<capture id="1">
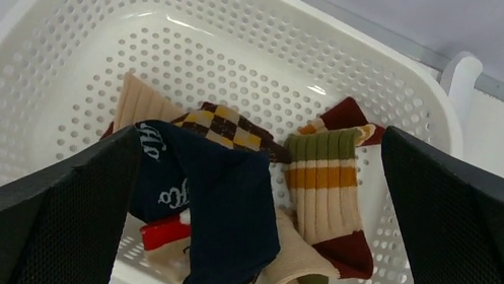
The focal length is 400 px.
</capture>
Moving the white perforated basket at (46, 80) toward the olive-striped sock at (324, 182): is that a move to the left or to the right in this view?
right
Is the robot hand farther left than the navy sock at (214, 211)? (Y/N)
N
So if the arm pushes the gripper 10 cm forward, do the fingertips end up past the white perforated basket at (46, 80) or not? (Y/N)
N
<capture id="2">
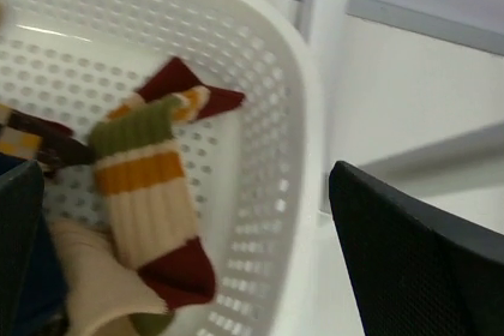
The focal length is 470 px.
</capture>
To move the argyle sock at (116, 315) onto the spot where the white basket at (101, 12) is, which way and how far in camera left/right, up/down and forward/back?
3 cm left, 16 cm up, 9 cm forward
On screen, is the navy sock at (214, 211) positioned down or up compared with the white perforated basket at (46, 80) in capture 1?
down
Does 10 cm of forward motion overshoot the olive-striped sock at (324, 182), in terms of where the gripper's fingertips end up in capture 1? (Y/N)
Y
